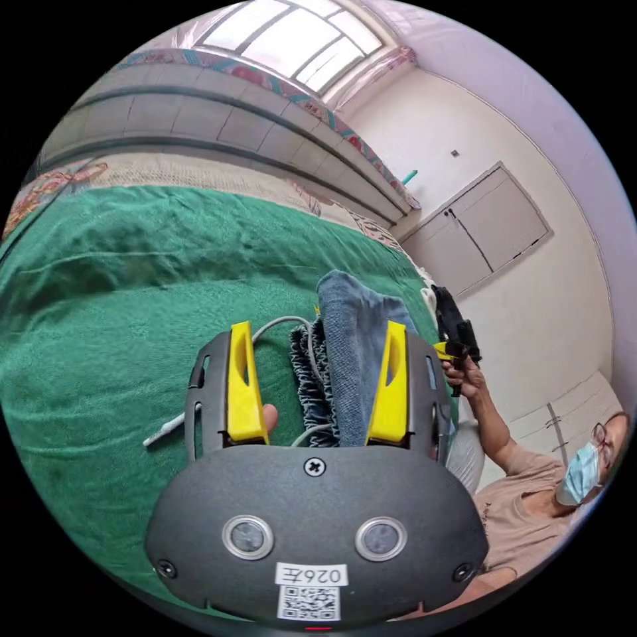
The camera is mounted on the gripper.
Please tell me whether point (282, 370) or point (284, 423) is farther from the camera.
point (282, 370)
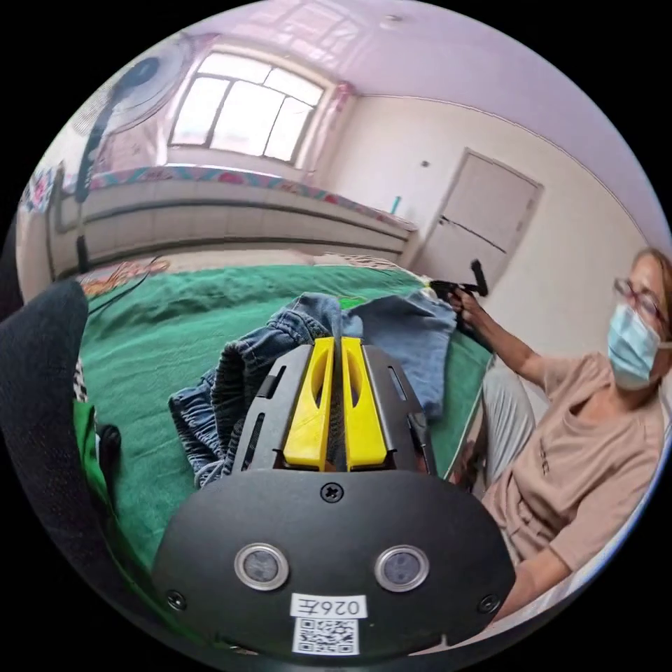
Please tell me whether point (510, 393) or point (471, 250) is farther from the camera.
point (471, 250)
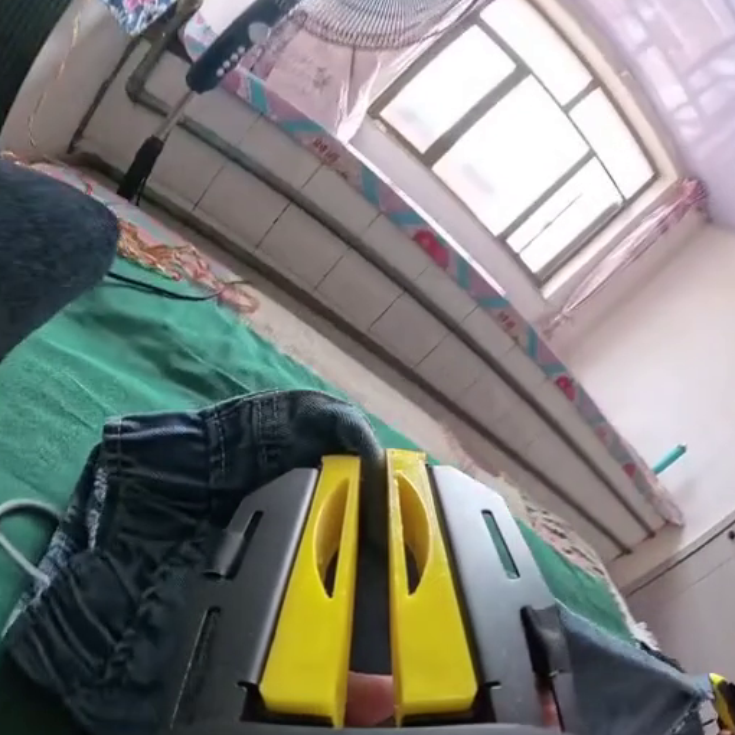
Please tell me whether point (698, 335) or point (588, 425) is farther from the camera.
point (698, 335)
